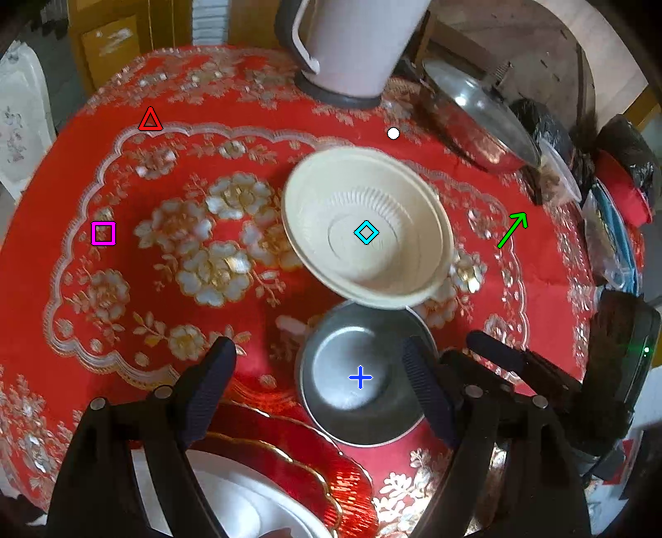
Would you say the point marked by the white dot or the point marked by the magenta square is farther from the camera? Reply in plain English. The more distant is the point marked by the white dot.
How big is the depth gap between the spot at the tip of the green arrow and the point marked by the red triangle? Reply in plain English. The spot at the tip of the green arrow sits 0.105 metres further back.
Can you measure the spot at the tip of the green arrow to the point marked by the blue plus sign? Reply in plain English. They're about 0.413 metres apart.
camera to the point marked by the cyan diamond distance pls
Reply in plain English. The point marked by the cyan diamond sits about 0.237 metres away.
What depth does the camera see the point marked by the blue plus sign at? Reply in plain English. Estimated at 0.188 metres.
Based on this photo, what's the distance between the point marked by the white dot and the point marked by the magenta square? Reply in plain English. ~0.375 metres
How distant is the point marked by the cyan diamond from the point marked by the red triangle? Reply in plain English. Just about 0.314 metres.
